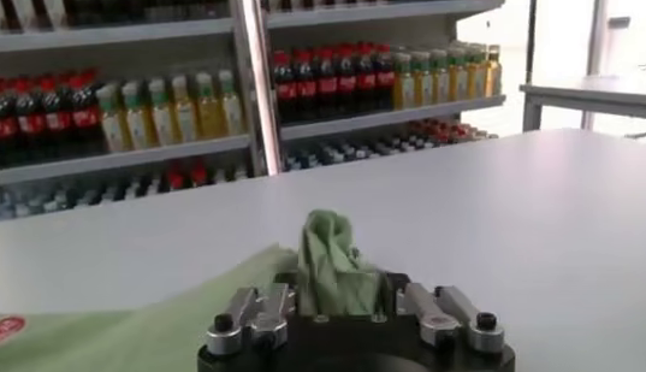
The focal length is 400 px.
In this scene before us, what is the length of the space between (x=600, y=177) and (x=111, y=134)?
1.203m

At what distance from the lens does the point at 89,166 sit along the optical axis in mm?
1158

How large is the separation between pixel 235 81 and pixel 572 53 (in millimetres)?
1992

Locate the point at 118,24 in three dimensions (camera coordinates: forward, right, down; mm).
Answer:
(1133, -595, -467)

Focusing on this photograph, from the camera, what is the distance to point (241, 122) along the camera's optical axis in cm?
126.8

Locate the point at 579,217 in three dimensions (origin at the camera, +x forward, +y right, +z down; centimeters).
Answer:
(41.1, 26.5, 3.2)

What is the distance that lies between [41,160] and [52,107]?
158 mm

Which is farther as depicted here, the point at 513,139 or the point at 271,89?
the point at 271,89

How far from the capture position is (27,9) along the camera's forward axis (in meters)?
1.053

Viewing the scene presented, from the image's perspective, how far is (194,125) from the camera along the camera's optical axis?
1.236 metres

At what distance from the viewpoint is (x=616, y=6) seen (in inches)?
88.77

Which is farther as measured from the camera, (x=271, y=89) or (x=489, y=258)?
(x=271, y=89)

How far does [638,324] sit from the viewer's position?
0.262 metres

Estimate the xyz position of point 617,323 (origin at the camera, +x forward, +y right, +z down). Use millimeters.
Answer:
(265, 196, 91)

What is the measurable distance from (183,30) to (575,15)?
2.114 m

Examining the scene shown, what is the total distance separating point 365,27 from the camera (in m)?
1.631

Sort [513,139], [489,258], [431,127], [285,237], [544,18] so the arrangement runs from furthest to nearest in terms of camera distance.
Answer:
[544,18], [431,127], [513,139], [285,237], [489,258]

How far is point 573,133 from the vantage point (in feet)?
2.329

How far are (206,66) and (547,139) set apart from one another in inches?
48.04

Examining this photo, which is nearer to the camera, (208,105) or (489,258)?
(489,258)

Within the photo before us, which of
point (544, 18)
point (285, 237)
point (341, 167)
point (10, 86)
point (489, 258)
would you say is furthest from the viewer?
point (544, 18)

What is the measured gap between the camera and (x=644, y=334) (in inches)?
10.00
